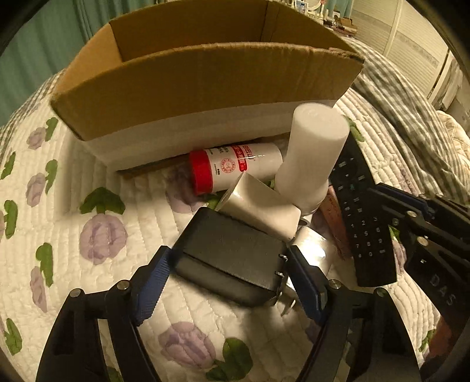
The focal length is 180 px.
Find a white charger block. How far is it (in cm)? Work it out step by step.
Position in the image: (258, 206)
Endpoints: (252, 227), (270, 187)
Size in the image = √((270 − 252)² + (227 − 187)²) = 44 px
True size ≈ 2.9 cm
Depth = focal length × true size ÷ size in the image = 180 × 2.9 ÷ 44 = 11.9 cm
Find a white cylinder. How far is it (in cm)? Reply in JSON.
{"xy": [311, 158], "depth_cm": 8.8}
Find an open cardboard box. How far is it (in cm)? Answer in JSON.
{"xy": [205, 82], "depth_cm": 7.7}
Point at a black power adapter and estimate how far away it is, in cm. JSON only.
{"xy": [229, 255], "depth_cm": 9.6}
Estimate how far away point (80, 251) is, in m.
0.105
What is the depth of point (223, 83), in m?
0.080
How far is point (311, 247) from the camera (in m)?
0.123
